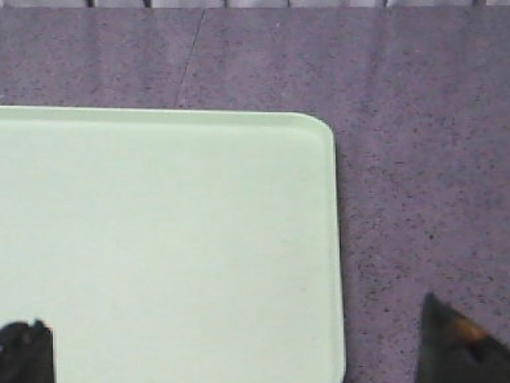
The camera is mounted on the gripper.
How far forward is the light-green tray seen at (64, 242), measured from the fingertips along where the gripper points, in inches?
10.5 inches.
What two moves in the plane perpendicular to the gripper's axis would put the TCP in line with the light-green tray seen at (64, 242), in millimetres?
Left 100 millimetres and down 104 millimetres.
